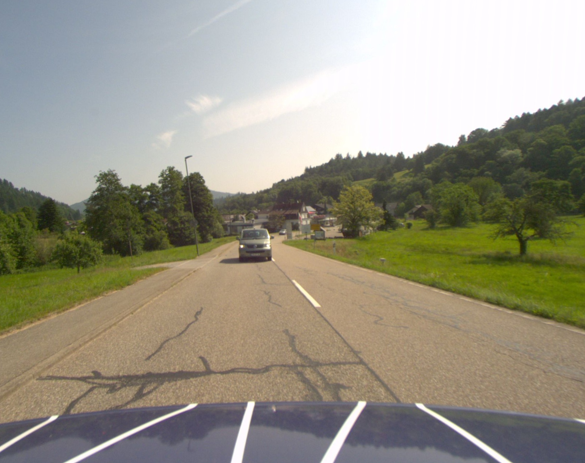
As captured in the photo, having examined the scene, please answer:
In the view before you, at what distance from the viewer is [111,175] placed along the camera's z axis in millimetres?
60894

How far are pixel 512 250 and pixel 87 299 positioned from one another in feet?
144

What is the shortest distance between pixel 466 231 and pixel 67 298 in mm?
80701

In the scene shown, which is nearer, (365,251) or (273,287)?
(273,287)

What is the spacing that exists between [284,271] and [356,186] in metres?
55.9

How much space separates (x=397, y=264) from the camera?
35336mm

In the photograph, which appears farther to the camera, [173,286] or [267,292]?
[173,286]

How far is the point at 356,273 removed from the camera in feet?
47.4

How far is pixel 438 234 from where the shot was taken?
68.0m

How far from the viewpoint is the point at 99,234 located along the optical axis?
60.4m

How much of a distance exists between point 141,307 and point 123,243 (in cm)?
6371

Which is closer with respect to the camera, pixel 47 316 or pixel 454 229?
pixel 47 316

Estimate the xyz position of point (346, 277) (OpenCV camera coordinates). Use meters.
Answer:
(1.99, 1.82, 13.13)

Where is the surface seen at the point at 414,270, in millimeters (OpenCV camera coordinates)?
(10799, 3584, 31389)

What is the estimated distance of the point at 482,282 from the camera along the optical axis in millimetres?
26734

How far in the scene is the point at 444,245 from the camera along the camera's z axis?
171ft

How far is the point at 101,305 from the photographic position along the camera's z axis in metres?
7.56

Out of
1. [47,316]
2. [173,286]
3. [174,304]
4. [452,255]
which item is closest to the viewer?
[47,316]

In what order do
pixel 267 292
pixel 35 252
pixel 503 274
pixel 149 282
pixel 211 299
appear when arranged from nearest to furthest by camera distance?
pixel 211 299, pixel 267 292, pixel 149 282, pixel 503 274, pixel 35 252

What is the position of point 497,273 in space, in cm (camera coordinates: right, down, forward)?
(1708, 363, 3034)

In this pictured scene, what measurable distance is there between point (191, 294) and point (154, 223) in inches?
2805

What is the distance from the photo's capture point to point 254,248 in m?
18.2

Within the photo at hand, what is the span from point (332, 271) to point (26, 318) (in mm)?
11863
